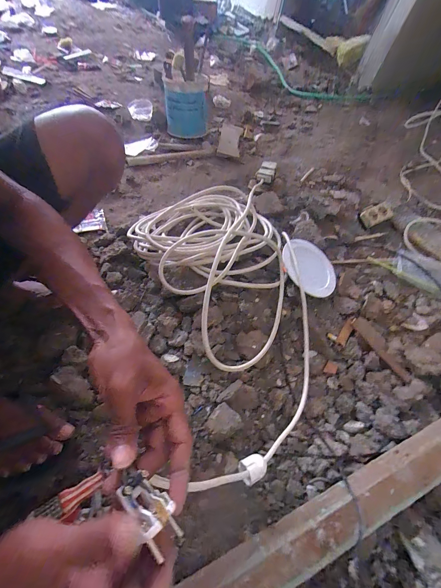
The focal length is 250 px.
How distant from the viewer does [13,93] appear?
1041mm

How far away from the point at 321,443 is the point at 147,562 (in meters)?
0.404

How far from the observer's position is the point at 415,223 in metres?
0.854

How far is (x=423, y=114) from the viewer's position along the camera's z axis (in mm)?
1196

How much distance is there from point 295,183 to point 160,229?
600 millimetres

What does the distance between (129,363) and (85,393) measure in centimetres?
34.3

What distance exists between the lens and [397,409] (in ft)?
1.754

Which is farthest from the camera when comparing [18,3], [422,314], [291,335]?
[18,3]

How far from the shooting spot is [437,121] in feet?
3.957

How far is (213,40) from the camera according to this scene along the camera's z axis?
1.533m

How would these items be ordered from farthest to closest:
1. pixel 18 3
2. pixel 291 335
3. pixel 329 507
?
pixel 18 3, pixel 291 335, pixel 329 507

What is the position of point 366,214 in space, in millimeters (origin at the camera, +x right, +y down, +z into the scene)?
(500, -274, 854)

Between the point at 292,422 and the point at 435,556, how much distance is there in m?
0.268

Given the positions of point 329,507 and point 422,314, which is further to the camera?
point 422,314

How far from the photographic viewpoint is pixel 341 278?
0.727 metres

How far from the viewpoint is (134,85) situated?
121.7 centimetres

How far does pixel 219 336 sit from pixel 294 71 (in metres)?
1.990

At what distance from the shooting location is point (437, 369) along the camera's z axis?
57.3 centimetres

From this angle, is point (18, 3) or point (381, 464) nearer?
point (381, 464)

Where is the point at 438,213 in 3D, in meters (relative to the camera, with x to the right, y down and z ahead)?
(0.837, -0.310, 0.958)

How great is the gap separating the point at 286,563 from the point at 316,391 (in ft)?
0.965

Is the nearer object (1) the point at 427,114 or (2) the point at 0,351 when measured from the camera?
(2) the point at 0,351

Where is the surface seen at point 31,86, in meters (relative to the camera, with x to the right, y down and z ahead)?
(-0.815, -0.895, 1.072)
